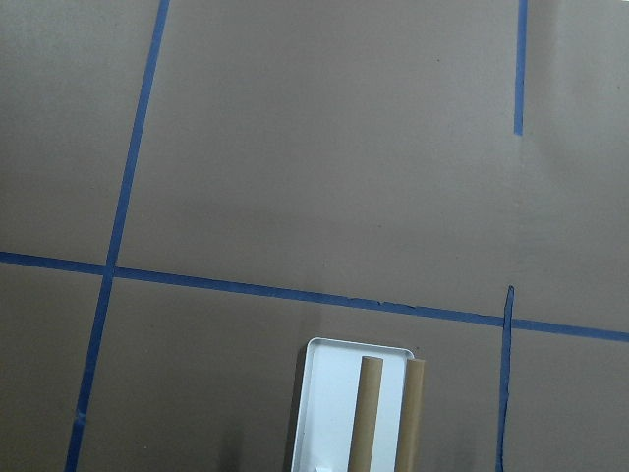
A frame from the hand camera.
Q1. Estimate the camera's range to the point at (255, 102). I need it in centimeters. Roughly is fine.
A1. Close to 48 cm.

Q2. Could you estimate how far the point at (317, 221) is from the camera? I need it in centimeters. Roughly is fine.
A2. The camera is 47 cm from the point at (317, 221).

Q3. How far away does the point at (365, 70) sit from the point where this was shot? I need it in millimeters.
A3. About 501 mm.

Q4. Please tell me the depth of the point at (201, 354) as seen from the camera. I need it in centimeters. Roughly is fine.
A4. 44 cm.

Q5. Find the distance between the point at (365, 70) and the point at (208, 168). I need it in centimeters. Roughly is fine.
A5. Straight line: 20 cm.

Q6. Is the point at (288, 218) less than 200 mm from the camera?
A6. nope

